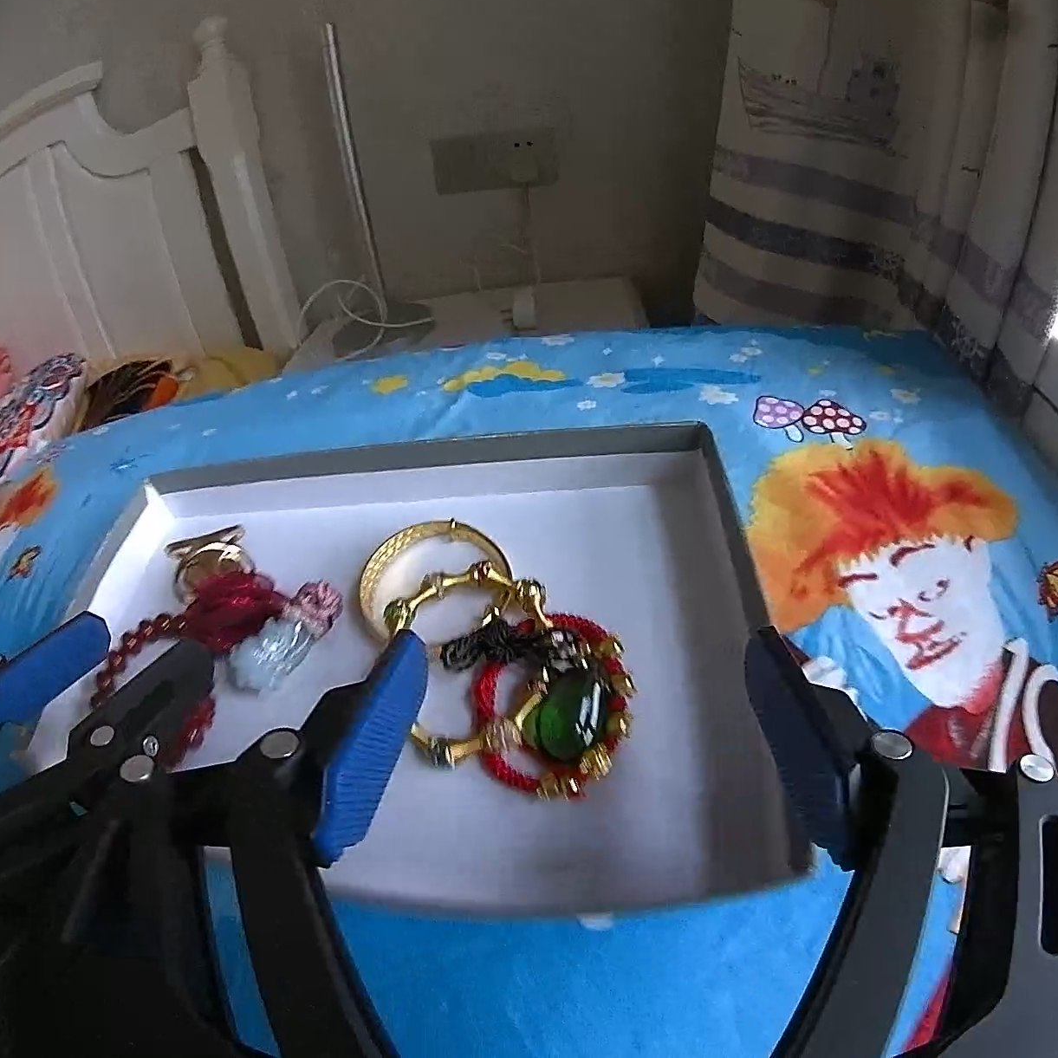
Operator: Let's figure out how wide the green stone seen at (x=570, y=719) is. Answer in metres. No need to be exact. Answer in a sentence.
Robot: The green stone seen at (x=570, y=719) has a width of 0.02 metres.
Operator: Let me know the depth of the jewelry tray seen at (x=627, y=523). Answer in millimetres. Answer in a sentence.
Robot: The camera is separated from the jewelry tray seen at (x=627, y=523) by 216 millimetres.
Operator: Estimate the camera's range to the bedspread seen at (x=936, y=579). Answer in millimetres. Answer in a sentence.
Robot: Seen from the camera, the bedspread seen at (x=936, y=579) lies at a depth of 187 millimetres.
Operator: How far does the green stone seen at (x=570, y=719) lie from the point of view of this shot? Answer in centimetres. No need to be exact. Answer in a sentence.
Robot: The green stone seen at (x=570, y=719) has a depth from the camera of 15 centimetres.
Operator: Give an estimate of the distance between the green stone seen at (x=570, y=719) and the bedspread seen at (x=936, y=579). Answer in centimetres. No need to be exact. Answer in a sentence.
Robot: The distance separating the green stone seen at (x=570, y=719) and the bedspread seen at (x=936, y=579) is roughly 16 centimetres.
